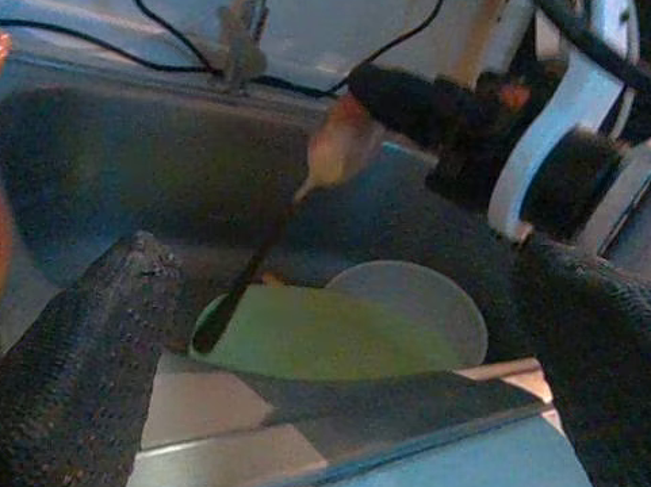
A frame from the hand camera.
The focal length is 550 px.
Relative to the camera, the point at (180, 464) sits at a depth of 0.143 meters.
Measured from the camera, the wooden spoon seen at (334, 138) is 0.246 meters away.
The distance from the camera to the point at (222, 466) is 0.148 meters.
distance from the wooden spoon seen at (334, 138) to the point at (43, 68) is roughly 0.284 meters
